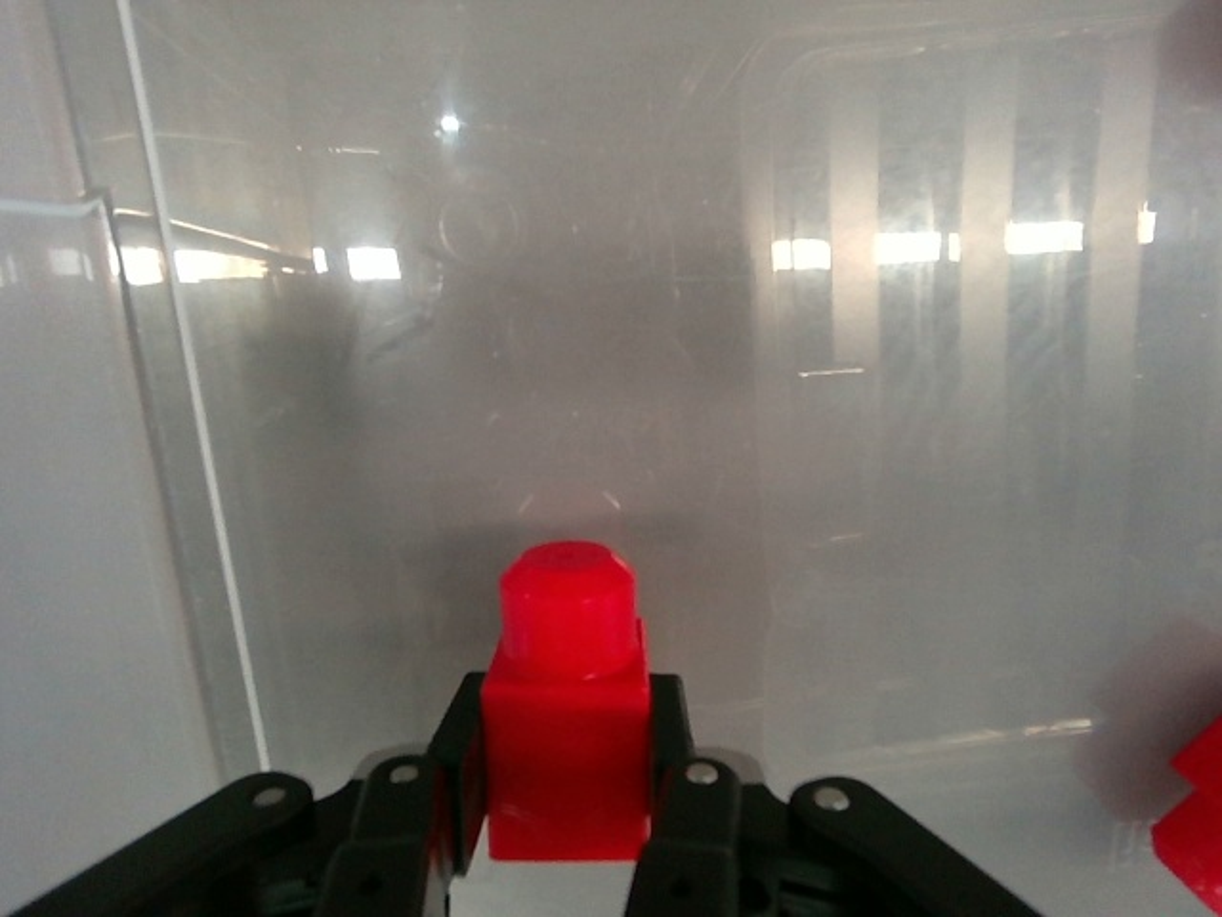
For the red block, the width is 3.1cm.
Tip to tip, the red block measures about 6.1cm.
